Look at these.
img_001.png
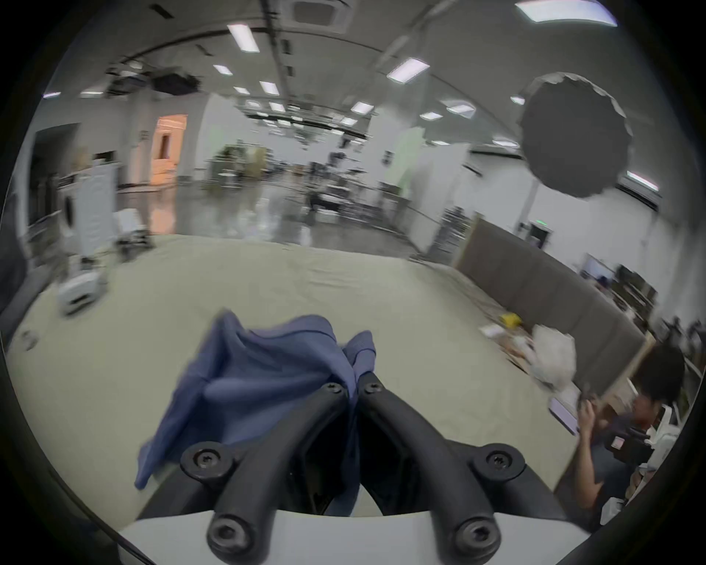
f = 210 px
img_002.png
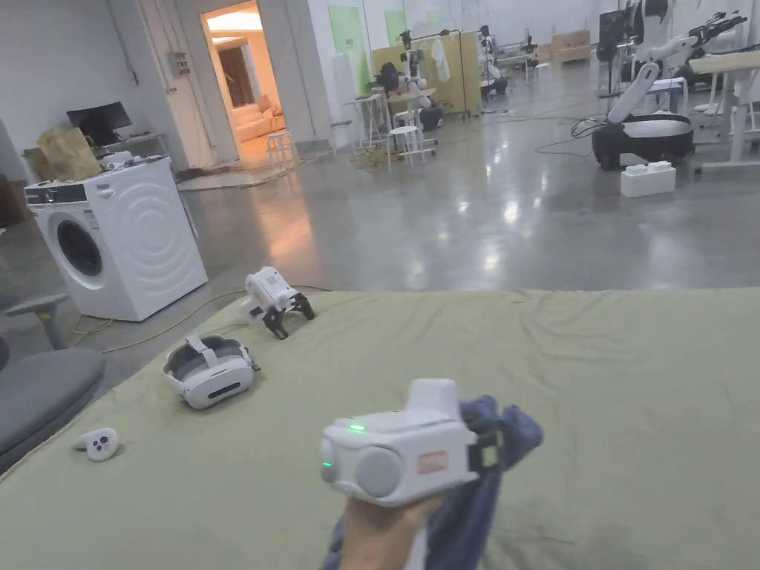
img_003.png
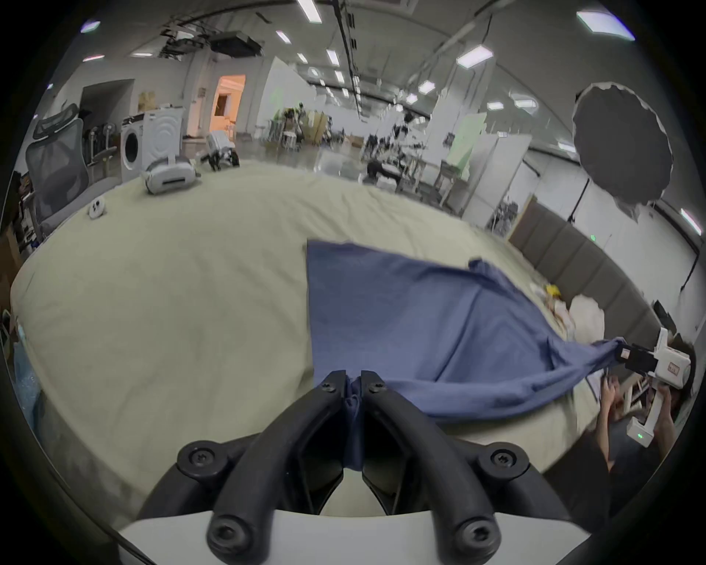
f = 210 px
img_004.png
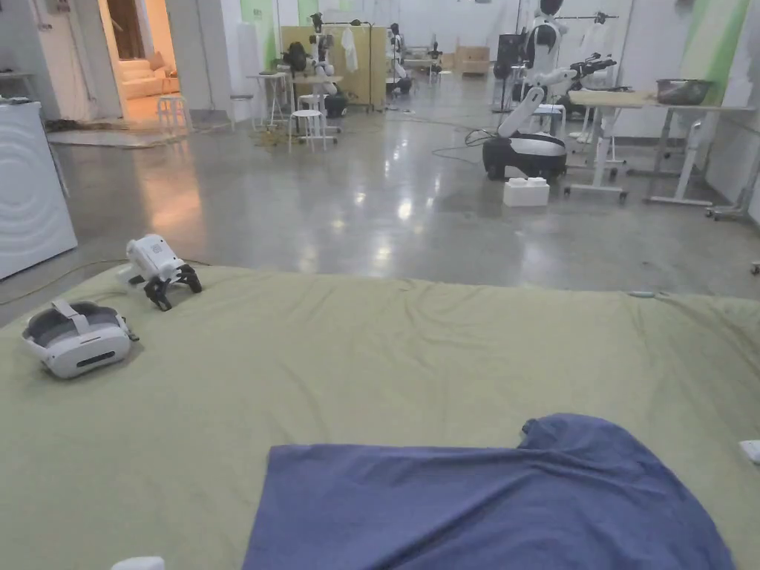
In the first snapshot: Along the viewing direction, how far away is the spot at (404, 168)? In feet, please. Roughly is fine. Approximately 11 ft.
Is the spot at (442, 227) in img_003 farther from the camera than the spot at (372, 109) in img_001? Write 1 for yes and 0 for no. 0
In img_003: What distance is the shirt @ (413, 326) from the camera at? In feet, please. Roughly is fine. Approximately 1 ft.
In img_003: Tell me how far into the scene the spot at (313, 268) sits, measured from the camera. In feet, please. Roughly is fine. Approximately 1 ft.
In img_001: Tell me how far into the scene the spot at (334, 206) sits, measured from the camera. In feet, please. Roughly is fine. Approximately 12 ft.
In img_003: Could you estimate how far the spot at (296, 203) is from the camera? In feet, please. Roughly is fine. Approximately 2 ft.
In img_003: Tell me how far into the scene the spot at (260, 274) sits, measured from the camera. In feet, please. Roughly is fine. Approximately 1 ft.
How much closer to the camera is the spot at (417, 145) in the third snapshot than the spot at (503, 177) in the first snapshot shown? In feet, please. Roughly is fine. 8 ft.
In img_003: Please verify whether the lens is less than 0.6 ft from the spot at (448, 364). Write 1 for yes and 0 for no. 0
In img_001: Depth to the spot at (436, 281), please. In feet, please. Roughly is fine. Approximately 3 ft.
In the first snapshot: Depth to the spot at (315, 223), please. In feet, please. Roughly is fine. Approximately 11 ft.
